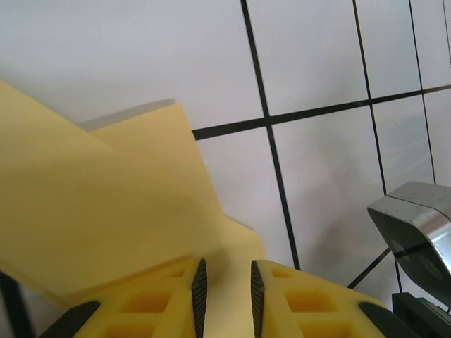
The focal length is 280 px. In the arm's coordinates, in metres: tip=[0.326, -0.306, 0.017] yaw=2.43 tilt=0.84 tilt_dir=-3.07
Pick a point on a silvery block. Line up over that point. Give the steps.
Silvery block: pixel (416, 225)
Going straight down, the gripper lands at: (212, 266)
Gap right in the picture ≈ 0.049 m
Gap up in the picture ≈ 0.016 m
Picture right, in the arm's axes = (cos(yaw), sin(yaw)) = (cos(2.43), sin(2.43)) = (-0.757, 0.653)
Picture up, in the arm's axes = (-sin(yaw), cos(yaw)) = (-0.653, -0.757)
Move = gap right × picture right + gap up × picture up = 0.049 × (-0.757, 0.653) + 0.016 × (-0.653, -0.757) = (-0.048, 0.020) m
Target = tip + move = (0.326, -0.306) + (-0.048, 0.020) = (0.278, -0.286) m
Distance to move = √((-0.048)² + 0.020²) = 0.052 m
Lined up to begin with (within 0.02 m)? 0.052 ≥ 0.02, so no
